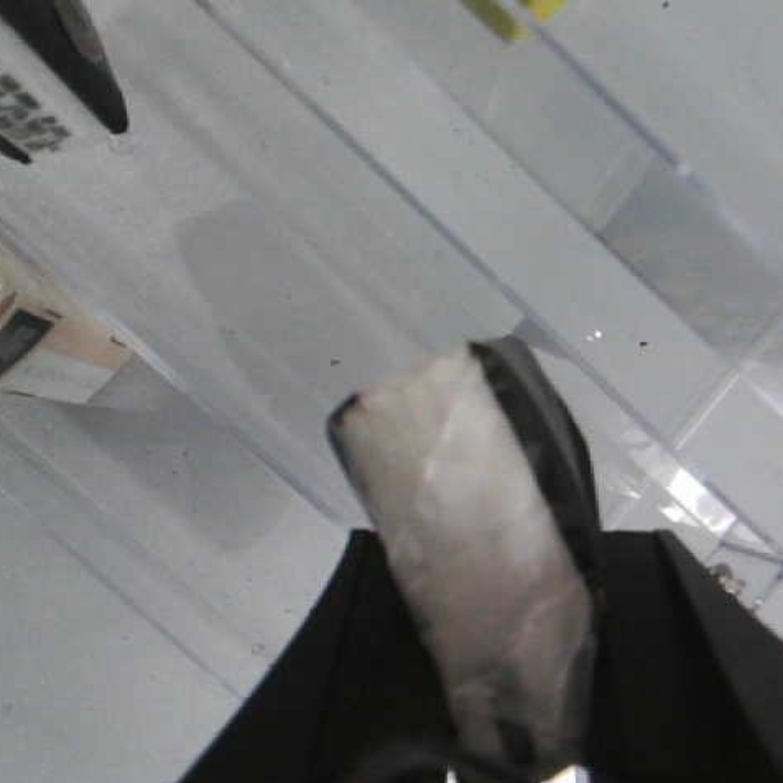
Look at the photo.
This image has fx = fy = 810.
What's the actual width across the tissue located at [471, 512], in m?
0.025
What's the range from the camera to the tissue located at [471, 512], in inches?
3.7
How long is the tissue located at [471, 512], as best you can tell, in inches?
1.8
